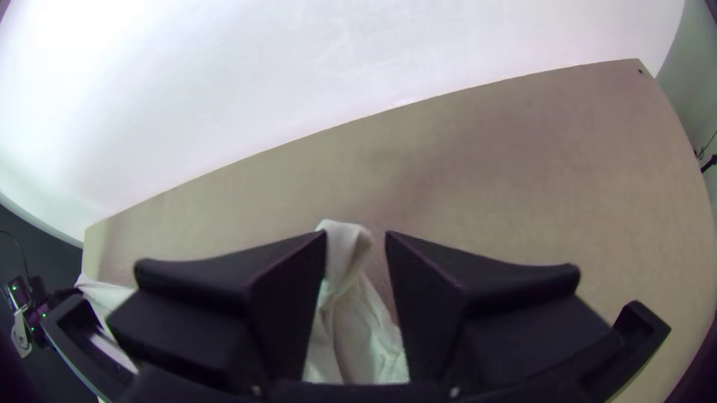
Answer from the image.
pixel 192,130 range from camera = 22 cm.
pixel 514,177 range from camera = 14 cm.
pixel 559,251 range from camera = 11 cm.
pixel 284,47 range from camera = 17 cm.
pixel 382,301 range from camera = 13 cm.
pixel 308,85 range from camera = 20 cm.
